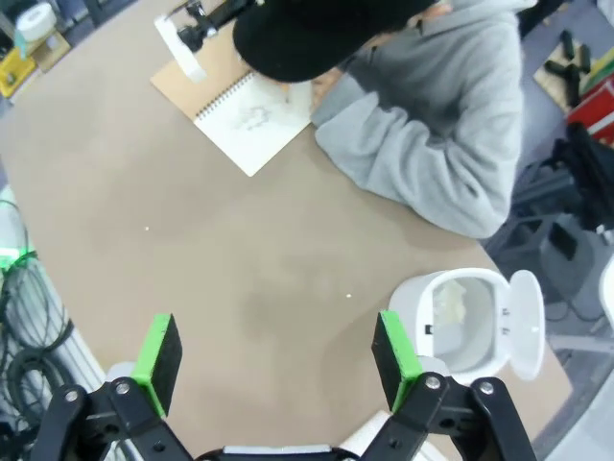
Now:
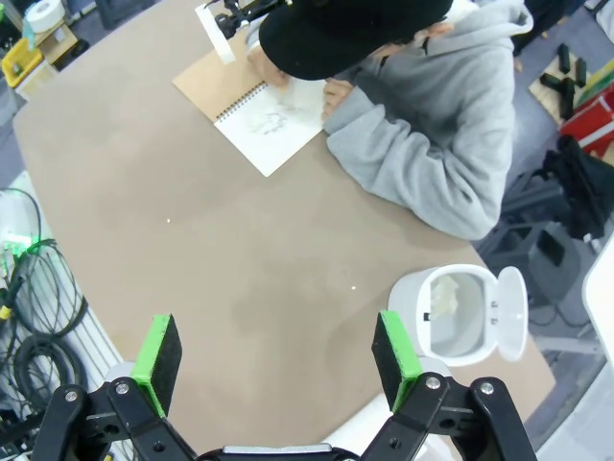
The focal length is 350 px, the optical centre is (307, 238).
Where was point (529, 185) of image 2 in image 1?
[537, 176]
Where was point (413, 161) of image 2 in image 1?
[410, 153]
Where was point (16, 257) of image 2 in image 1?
[5, 271]
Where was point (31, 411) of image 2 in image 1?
[25, 426]
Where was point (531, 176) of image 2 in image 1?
[540, 166]
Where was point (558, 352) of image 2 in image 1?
[572, 350]
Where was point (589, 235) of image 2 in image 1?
[602, 226]
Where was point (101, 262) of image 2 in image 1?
[81, 274]
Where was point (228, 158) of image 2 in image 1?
[209, 159]
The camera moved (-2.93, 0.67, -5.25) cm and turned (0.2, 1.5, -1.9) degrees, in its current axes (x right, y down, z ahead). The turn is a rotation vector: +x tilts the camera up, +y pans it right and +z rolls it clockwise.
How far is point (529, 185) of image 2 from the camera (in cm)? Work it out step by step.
Match in image 1: (537, 176)
Lens distortion: too large to triangulate
Depth by eye ≈ 145.5 cm
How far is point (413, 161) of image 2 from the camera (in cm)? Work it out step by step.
Match in image 1: (410, 153)
Lens distortion: small
With the camera's turn undone = (410, 153) rotated by (-0.2, -1.5, 1.9) degrees = (403, 158)
Shift in x = 403 − 413 = -10 px
Pixels from centre = 403 − 307 = 96 px
Depth = (focal length × move right − pixels from centre × move ahead) / shift = (350 × (-2.93) − 96 × (-5.25)) / (-10) = (-1025.5 − (-504)) / (-10) = -521.5 / (-10) = 52.1 cm
